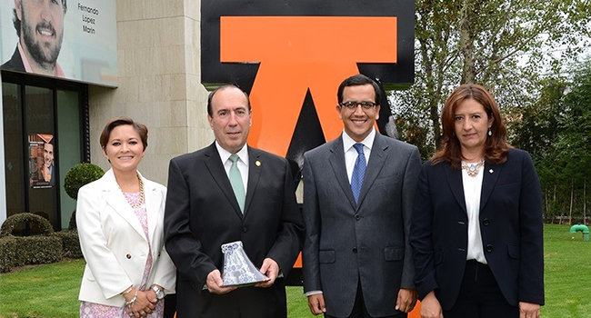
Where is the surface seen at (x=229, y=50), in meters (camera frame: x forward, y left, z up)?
(4.49, 0.44, 0.72)

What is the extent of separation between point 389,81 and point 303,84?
1.85ft

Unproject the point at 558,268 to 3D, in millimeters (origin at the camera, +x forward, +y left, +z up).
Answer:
(9719, -3769, -1569)

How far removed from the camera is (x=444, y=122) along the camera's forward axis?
320 centimetres

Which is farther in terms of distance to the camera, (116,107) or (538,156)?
(538,156)

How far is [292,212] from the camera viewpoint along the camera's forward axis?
3.36 meters

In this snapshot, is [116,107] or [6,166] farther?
[116,107]

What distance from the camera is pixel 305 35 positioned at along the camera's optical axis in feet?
14.6

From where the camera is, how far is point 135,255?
3.27m

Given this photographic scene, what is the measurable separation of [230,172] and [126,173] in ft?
1.74

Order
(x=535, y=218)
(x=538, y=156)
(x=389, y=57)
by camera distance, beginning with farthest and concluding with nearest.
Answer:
1. (x=538, y=156)
2. (x=389, y=57)
3. (x=535, y=218)

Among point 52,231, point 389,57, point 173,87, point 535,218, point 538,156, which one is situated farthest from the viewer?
point 538,156

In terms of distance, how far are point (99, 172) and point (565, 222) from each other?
1258 cm

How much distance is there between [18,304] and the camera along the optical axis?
24.8 feet

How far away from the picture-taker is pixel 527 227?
9.94ft

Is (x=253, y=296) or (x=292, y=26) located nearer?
(x=253, y=296)

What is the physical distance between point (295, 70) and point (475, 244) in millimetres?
1894

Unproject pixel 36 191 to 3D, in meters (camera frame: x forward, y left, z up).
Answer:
(13.02, 4.96, -0.62)

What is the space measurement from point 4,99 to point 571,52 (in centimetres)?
1252

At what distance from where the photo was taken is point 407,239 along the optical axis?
10.7 ft

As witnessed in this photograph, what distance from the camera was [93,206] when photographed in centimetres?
326

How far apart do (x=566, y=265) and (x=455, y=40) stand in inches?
291

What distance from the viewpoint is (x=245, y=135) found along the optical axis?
10.7 ft
